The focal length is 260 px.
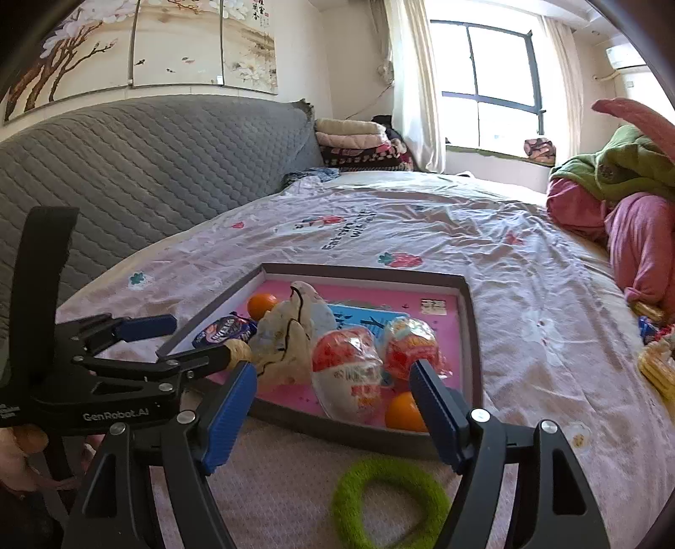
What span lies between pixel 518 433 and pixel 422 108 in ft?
8.942

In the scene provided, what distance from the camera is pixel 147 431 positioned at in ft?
0.203

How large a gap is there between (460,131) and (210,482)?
3.572 meters

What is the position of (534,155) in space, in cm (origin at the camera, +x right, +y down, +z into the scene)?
(206.3, -144.9, 178.8)

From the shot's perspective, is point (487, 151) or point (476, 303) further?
point (487, 151)

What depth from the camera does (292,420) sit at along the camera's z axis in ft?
0.555

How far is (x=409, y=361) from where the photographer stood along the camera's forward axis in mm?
178

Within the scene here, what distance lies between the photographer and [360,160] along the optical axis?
1.713 meters

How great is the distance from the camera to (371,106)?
7.090ft

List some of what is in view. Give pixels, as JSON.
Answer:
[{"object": "green fuzzy ring", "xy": [390, 501]}]

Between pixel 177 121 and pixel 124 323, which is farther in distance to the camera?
pixel 177 121

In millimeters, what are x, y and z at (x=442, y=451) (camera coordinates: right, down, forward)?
(36, 53, 71)

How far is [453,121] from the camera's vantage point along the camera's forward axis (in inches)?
95.50

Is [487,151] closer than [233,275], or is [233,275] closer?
[233,275]

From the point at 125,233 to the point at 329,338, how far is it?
774 mm

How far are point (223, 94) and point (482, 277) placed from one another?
62.47 inches

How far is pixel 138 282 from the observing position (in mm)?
434

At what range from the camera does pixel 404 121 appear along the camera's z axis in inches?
80.13
